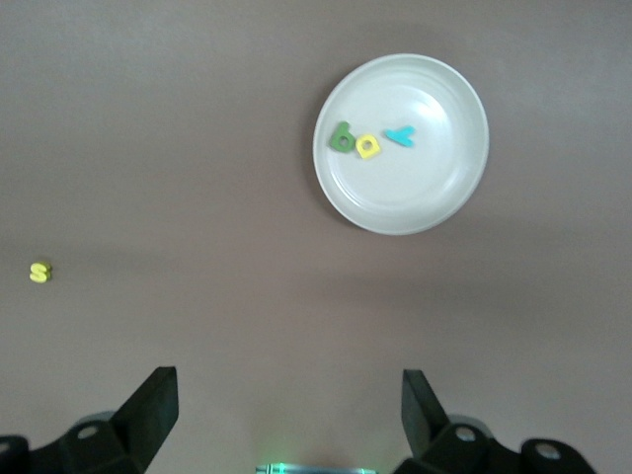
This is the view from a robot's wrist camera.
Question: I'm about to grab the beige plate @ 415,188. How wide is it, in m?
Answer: Roughly 0.197 metres.

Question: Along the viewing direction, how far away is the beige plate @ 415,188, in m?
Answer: Roughly 0.463 metres.

